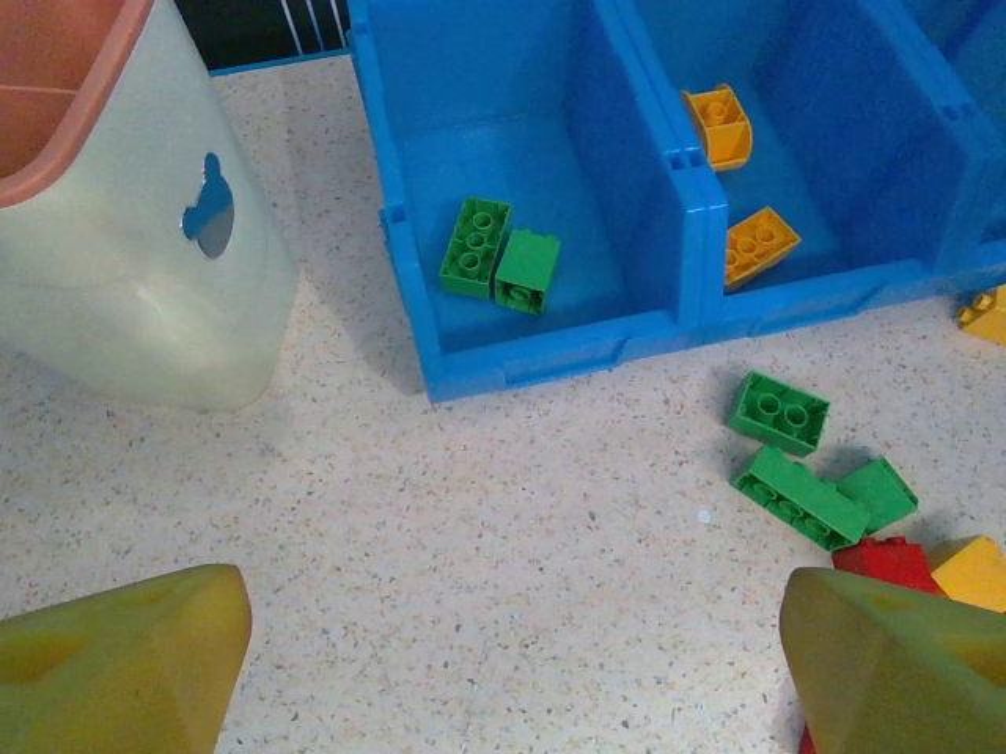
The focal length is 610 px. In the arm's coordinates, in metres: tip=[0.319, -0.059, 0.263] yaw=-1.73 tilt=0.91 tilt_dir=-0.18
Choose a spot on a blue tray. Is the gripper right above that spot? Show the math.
Blue tray: pixel (539, 106)
Spot straight below the gripper: (500, 645)
Gap right in the image: about 0.024 m
Gap up in the image: about 0.369 m
Image right, in the arm's axes = (cos(yaw), sin(yaw)) = (cos(-1.73), sin(-1.73)) = (-0.159, -0.987)
Image up, in the arm's axes = (-sin(yaw), cos(yaw)) = (0.987, -0.159)
Move = gap right * image right + gap up * image up = 0.024 * (-0.159, -0.987) + 0.369 * (0.987, -0.159) = (0.360, -0.082) m
Target = tip + move = (0.319, -0.059) + (0.360, -0.082) = (0.679, -0.141) m
Distance to move = sqrt(0.360^2 + (-0.082)^2) = 0.369 m
Lined up (within 0.02 m)? 0.369 >= 0.02, so no
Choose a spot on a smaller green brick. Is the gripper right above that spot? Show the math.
Smaller green brick: pixel (525, 270)
Spot straight below the gripper: (500, 645)
Gap right in the image: about 0.012 m
Gap up in the image: about 0.208 m
Image right, in the arm's axes = (cos(yaw), sin(yaw)) = (cos(-1.73), sin(-1.73)) = (-0.159, -0.987)
Image up, in the arm's axes = (-sin(yaw), cos(yaw)) = (0.987, -0.159)
Move = gap right * image right + gap up * image up = 0.012 * (-0.159, -0.987) + 0.208 * (0.987, -0.159) = (0.203, -0.045) m
Target = tip + move = (0.319, -0.059) + (0.203, -0.045) = (0.522, -0.104) m
Distance to move = sqrt(0.203^2 + (-0.045)^2) = 0.208 m
Lined up (within 0.02 m)? 0.208 >= 0.02, so no
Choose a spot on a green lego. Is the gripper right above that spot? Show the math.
Green lego: pixel (777, 415)
Spot straight below the gripper: (500, 645)
Gap right in the image: about 0.157 m
Gap up in the image: about 0.121 m
Image right, in the arm's axes = (cos(yaw), sin(yaw)) = (cos(-1.73), sin(-1.73)) = (-0.159, -0.987)
Image up, in the arm's axes = (-sin(yaw), cos(yaw)) = (0.987, -0.159)
Move = gap right * image right + gap up * image up = 0.157 * (-0.159, -0.987) + 0.121 * (0.987, -0.159) = (0.094, -0.174) m
Target = tip + move = (0.319, -0.059) + (0.094, -0.174) = (0.413, -0.233) m
Distance to move = sqrt(0.094^2 + (-0.174)^2) = 0.198 m
Lined up (within 0.02 m)? 0.198 >= 0.02, so no
